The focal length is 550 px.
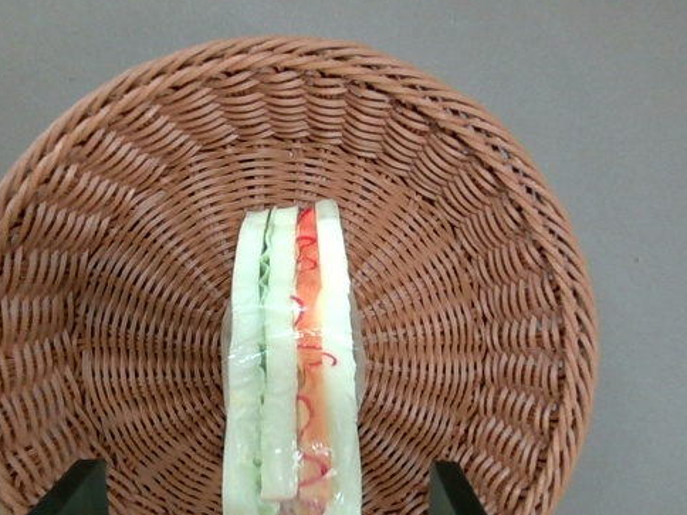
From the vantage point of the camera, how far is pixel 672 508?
327 millimetres

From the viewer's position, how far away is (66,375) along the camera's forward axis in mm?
281

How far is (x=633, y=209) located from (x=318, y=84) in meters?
0.191

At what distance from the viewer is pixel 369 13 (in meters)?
0.300

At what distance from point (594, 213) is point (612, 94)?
65 millimetres

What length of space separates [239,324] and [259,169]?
0.098m

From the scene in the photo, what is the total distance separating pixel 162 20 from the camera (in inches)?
11.46

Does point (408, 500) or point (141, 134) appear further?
point (408, 500)

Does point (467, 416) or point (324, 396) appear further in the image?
point (467, 416)

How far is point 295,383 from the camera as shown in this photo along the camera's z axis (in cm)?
20.1

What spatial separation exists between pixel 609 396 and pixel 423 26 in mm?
232

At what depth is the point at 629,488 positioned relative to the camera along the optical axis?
32.4 cm

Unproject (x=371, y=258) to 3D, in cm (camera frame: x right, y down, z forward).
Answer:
(1.4, 0.1, 29.1)

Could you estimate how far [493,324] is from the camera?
294 mm

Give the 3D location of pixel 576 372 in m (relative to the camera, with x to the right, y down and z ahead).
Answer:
(0.106, 0.053, 0.253)

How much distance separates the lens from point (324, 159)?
0.290m

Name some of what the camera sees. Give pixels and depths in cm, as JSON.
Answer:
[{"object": "basket", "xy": [70, 302], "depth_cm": 27.9}, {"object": "sandwich", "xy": [288, 380], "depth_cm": 20.1}]

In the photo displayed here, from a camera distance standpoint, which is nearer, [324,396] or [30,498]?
[324,396]
